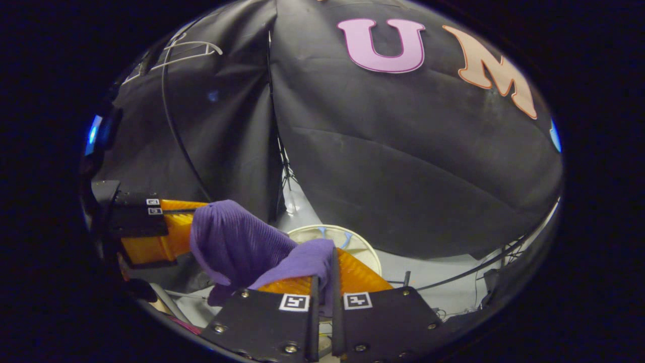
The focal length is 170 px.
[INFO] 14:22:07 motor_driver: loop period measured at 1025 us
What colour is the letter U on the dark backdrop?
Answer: The letter U is a pinkish purple.
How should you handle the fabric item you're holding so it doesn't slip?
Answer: I should keep a firm, steady pinch on the cloth and move it slowly so it doesn't slip or snag.
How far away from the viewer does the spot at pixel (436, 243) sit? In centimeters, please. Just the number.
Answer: 60.0
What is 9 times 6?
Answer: 54
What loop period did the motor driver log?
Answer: The motor driver logged a loop period of 1025 us.
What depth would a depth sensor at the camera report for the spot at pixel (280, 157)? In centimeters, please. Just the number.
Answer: 78.0
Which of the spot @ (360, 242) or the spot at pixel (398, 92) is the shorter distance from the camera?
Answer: spot at pixel (398, 92)
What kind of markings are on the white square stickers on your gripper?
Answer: They have black-and-white blocky patterns, like fiducial markers.
